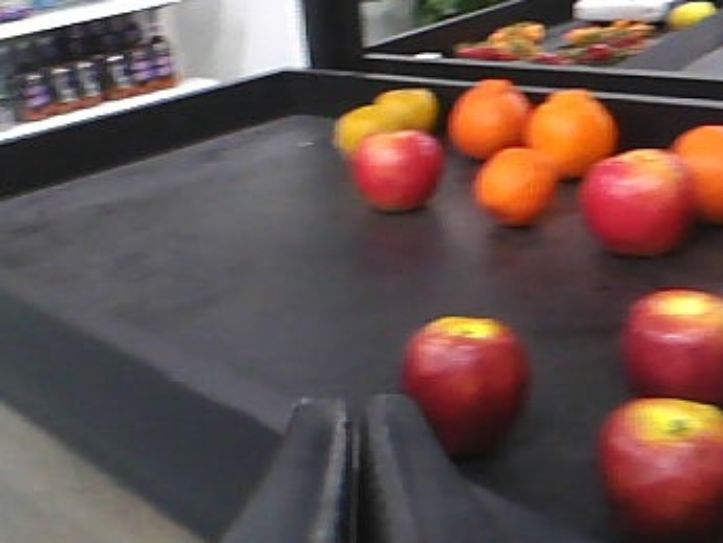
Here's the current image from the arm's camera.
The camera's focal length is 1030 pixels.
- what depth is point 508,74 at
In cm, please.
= 142
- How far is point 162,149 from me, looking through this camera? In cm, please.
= 148
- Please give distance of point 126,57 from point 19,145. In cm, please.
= 190
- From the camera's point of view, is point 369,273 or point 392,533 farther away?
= point 369,273
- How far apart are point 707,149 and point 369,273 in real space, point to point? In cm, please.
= 32
